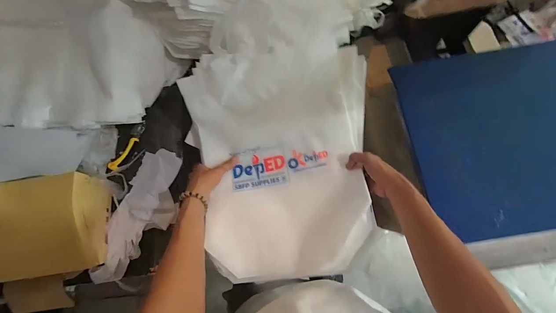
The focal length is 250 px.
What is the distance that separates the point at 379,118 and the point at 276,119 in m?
0.256

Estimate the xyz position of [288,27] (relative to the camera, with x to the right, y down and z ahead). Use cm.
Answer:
(2.1, -26.2, 51.0)

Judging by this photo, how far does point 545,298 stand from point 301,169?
142.9cm

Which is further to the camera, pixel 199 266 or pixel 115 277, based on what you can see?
pixel 115 277

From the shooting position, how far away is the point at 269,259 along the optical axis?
0.470 meters

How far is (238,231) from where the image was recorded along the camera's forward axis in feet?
1.616

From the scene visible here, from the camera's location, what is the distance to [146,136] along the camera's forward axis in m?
0.670

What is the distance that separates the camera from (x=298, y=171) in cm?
55.7

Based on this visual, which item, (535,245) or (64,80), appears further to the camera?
(64,80)

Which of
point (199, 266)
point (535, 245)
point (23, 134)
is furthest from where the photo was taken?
point (23, 134)

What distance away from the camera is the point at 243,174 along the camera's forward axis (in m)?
0.568

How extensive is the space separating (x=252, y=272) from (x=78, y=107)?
0.529m

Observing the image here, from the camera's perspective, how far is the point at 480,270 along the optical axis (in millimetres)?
330

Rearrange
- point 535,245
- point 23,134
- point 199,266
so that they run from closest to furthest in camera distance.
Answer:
point 199,266 < point 535,245 < point 23,134

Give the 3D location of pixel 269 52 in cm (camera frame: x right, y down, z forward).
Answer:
(-1.8, -21.3, 51.5)

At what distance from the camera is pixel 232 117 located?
22.07 inches

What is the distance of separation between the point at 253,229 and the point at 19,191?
19.96 inches

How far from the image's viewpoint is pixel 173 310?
1.129ft

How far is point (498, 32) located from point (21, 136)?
48.57 inches

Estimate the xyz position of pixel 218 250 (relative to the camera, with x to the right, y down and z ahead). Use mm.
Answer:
(-111, 177, 472)

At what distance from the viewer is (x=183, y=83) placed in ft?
1.737

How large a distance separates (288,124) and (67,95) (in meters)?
0.510
